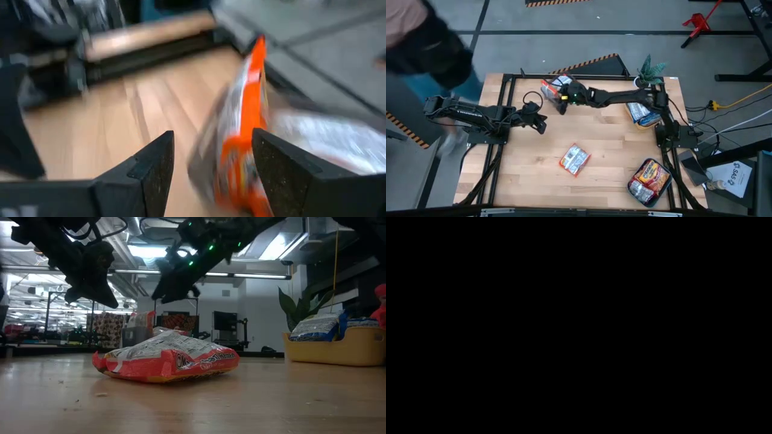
the blurred red-orange packet at x=241, y=138 ahead of fingertips along the tool axis ... 2.2 cm
the blurred red-orange packet at x=241, y=138 left-right relation to gripper ... Right
